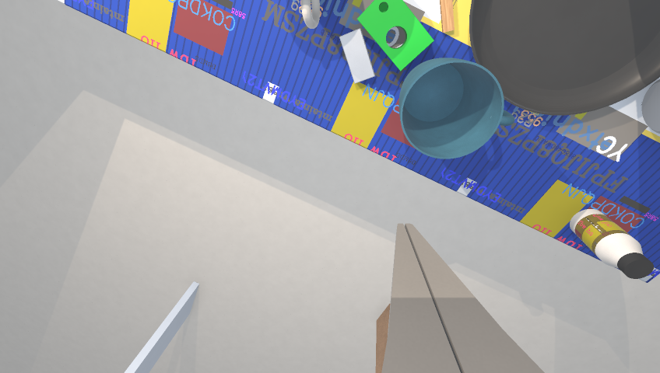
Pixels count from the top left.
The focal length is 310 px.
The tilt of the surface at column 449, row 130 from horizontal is 85°.
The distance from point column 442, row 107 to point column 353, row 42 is 15 cm.
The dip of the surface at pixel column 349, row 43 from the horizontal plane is 0°.
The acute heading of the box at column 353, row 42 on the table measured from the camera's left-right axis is 69°.
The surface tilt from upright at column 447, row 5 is 90°.
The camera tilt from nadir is 27°.
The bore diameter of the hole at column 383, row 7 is 1 cm.
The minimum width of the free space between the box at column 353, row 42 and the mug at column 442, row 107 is 4 cm.
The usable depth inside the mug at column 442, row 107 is 13 cm.
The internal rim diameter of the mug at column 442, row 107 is 9 cm.
